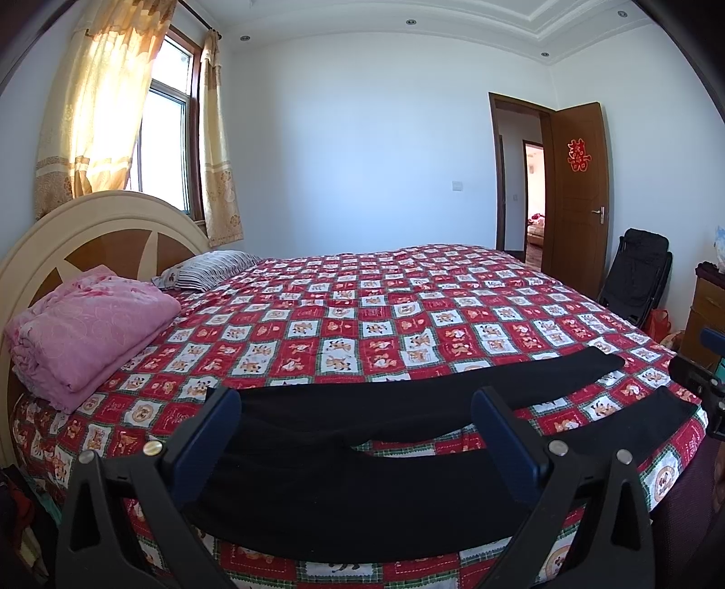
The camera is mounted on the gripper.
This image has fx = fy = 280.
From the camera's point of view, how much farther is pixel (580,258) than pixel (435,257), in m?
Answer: 0.58
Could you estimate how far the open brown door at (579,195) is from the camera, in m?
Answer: 1.85
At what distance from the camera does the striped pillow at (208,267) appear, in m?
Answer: 1.23
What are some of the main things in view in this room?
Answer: Bed, black trousers, pillow, pink bedding, curtains, window, door, chair
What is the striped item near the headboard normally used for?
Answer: It is a pillow, used to rest the head on while lying down.
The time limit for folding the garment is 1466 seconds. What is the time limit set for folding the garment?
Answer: 1466 seconds
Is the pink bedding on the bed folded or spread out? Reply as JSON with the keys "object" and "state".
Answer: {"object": "pink bedding", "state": "folded"}
